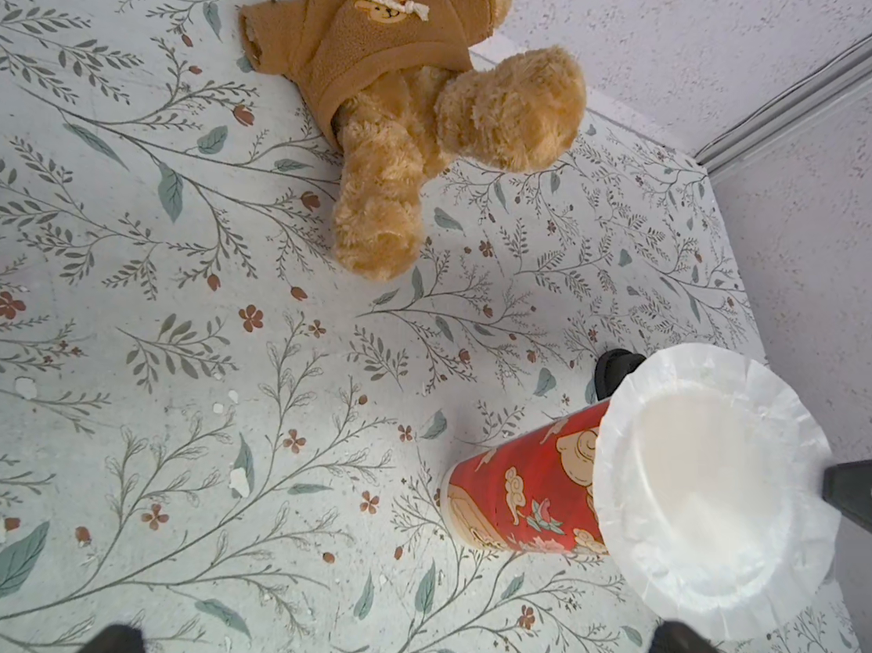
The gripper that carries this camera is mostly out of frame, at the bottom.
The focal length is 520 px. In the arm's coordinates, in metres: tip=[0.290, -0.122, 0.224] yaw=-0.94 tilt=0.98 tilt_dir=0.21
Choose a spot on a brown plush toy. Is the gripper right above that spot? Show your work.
Brown plush toy: pixel (369, 41)
Where the gripper would land: (185, 611)
Error right in the picture: about 0.056 m
Error up in the picture: about 0.336 m
Picture right, in the arm's axes = (cos(yaw), sin(yaw)) = (cos(-0.94), sin(-0.94)) = (0.590, -0.808)
Picture up, in the arm's axes = (-sin(yaw), cos(yaw)) = (0.808, 0.590)
Move = error right * picture right + error up * picture up = 0.056 * (0.590, -0.808) + 0.336 * (0.808, 0.590) = (0.305, 0.153) m
Goal = tip + move = (0.290, -0.122) + (0.305, 0.153) = (0.595, 0.031) m
Distance to move = sqrt(0.305^2 + 0.153^2) = 0.341 m
Lined up (within 0.02 m)? 0.341 >= 0.02, so no
